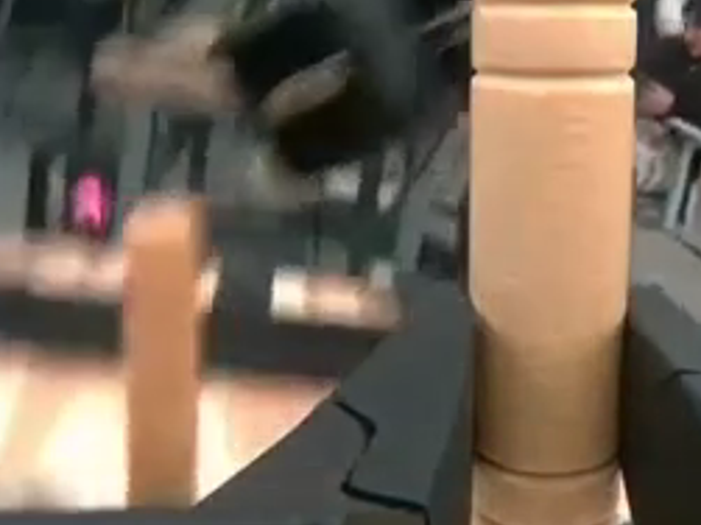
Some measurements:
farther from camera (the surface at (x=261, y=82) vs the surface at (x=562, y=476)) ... The surface at (x=261, y=82)
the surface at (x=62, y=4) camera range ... 386.9 cm
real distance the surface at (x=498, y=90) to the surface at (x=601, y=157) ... 1.3 cm
